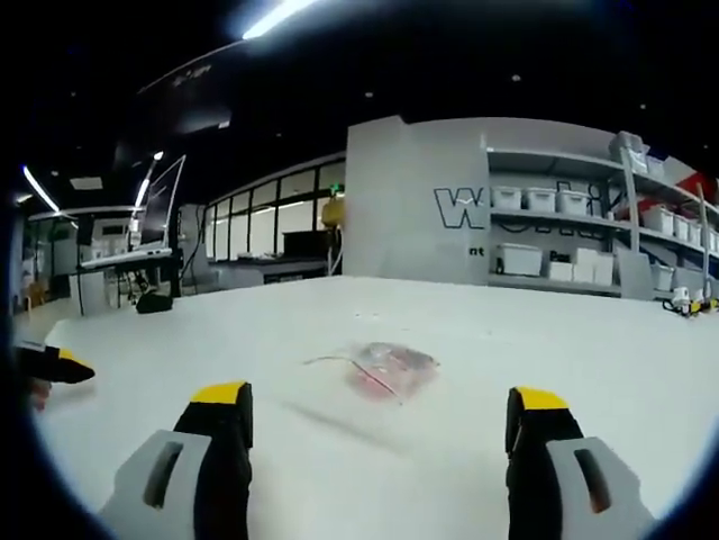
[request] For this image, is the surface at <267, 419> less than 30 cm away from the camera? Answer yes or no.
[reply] Yes
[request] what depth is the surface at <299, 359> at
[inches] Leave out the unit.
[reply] 10.0
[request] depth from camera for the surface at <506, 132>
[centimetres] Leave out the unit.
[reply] 205.4
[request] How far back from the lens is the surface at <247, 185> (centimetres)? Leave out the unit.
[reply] 446.2
